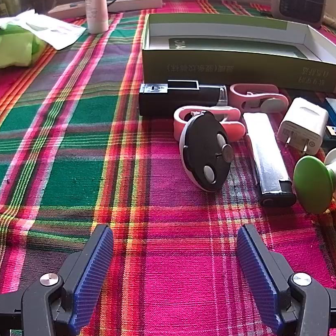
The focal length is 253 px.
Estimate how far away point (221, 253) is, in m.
0.119
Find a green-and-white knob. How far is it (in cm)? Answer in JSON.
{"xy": [327, 179], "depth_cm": 11.2}
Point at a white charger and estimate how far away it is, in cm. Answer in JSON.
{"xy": [303, 126], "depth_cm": 15.7}
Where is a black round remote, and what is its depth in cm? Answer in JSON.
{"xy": [206, 156], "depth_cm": 13.6}
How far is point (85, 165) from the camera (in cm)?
15.9
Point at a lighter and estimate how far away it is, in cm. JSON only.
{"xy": [270, 161], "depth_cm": 14.9}
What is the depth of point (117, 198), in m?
0.142
